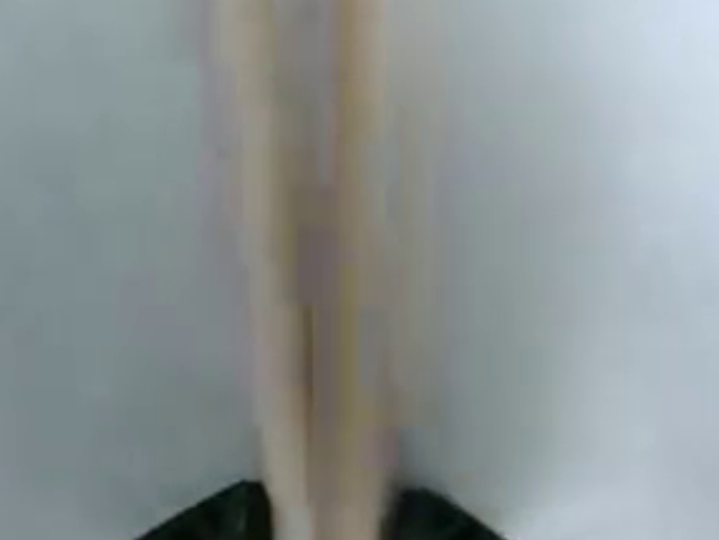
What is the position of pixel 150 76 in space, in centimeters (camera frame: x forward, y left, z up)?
(10.9, 2.0, 1.8)

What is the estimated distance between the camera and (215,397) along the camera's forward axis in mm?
113

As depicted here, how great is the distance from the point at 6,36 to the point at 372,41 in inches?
1.34

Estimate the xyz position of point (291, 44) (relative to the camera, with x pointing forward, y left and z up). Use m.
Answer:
(0.110, 0.006, 0.021)

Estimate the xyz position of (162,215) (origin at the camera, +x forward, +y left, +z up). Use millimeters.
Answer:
(111, 19, 5)

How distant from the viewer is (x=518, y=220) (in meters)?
0.114

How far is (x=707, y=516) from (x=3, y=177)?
3.12 inches

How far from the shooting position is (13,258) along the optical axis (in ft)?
0.361

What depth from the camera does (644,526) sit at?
11.9cm

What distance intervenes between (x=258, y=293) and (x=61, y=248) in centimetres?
1.9

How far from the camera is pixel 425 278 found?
114 mm

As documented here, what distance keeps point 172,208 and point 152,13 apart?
18 mm

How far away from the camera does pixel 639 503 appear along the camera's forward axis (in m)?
0.118

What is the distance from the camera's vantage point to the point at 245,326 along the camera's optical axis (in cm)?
11.3

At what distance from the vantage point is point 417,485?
117 millimetres

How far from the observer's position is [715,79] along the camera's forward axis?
0.114m

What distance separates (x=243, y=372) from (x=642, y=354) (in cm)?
4.1
